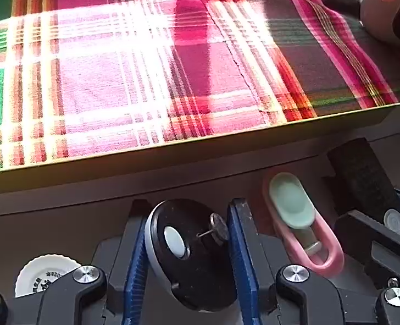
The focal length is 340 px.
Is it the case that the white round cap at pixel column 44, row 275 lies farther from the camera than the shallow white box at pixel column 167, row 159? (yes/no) no
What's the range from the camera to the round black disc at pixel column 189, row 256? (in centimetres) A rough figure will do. 10cm
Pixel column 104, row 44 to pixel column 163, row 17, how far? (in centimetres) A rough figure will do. 4cm
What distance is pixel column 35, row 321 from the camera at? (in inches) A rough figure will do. 3in
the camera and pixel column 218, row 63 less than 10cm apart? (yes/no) no
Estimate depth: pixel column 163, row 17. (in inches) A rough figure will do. 8in
